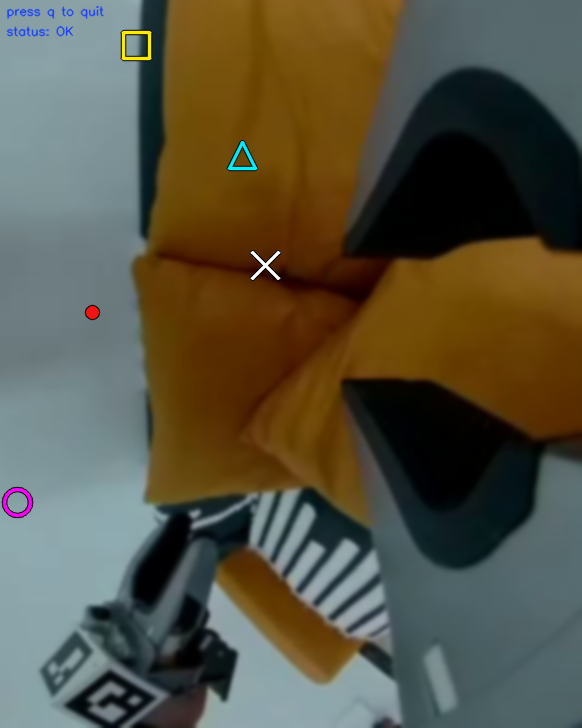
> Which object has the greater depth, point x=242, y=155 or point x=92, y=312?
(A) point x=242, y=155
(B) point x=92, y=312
B
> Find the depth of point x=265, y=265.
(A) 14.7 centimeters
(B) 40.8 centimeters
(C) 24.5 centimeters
B
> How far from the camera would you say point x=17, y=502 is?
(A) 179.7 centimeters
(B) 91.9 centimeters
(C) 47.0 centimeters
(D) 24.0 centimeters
C
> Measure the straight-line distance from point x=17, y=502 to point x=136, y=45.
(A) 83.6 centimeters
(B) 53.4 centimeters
A
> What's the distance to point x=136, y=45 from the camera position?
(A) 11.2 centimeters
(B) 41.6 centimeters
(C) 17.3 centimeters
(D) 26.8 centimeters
D
